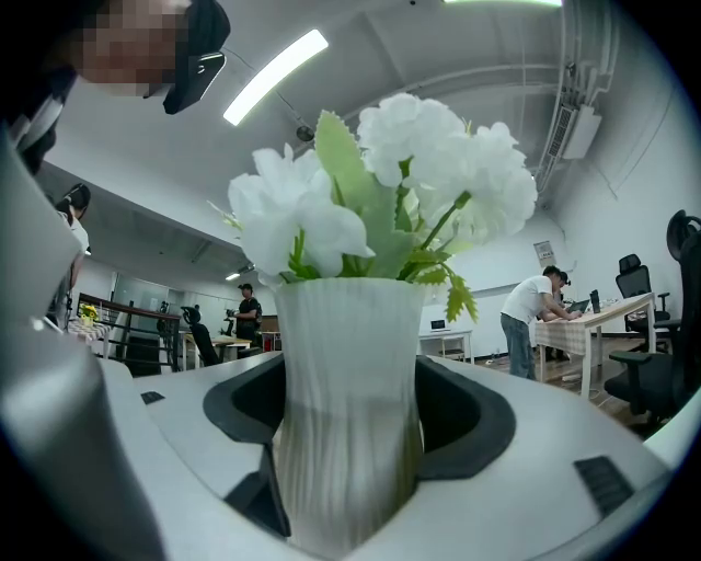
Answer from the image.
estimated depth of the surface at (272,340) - 5.4m.
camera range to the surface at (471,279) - 3.3m.
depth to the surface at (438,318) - 3.5m.
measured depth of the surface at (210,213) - 2.0m.
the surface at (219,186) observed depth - 2.1m.
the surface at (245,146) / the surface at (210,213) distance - 1.2m.
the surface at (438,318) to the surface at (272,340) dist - 5.4m.
